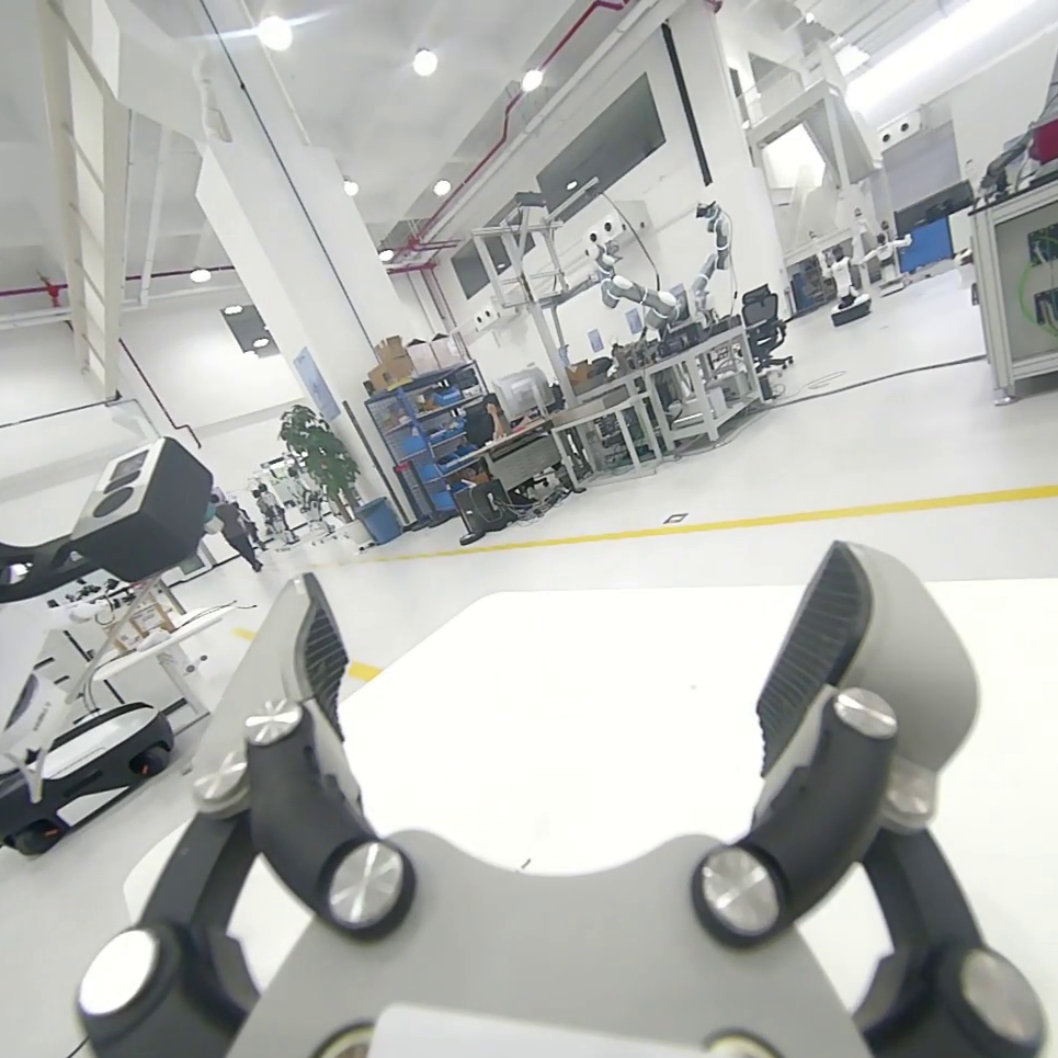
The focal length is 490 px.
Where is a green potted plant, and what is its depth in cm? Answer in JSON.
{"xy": [318, 447], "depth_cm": 584.0}
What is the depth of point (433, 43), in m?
5.417
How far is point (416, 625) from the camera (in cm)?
291.9
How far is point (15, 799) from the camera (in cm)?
201.3
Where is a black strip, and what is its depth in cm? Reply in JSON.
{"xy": [669, 37], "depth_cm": 558.3}
